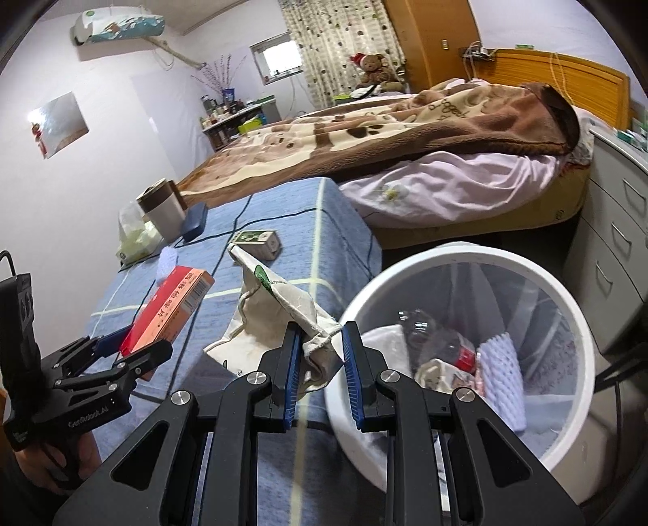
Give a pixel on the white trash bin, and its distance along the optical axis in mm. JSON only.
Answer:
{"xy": [466, 259], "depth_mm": 229}

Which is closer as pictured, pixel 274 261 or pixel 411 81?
pixel 274 261

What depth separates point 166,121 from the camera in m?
1.637

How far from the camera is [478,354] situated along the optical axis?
23.0cm

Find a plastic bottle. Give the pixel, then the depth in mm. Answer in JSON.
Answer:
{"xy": [442, 344], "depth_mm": 209}

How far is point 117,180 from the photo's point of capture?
1.209 meters

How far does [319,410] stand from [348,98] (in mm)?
2496

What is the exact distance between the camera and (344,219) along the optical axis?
46.4 centimetres

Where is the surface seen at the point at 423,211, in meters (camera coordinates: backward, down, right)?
(-0.519, -0.130, 0.240)

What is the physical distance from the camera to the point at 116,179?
1.202 meters

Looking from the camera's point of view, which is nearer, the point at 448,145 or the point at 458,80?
the point at 448,145

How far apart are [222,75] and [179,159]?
120.0 centimetres

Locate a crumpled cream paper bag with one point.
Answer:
(276, 308)

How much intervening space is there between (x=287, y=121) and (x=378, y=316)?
5.266 feet

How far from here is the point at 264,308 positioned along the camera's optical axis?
15.3 centimetres

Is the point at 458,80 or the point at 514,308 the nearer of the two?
the point at 514,308

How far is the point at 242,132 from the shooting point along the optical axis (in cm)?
215.1

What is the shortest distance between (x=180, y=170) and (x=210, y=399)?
2316 mm

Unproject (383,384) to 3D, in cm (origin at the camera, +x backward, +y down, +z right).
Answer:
(-7.3, 3.8, 2.2)

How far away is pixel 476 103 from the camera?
0.620m
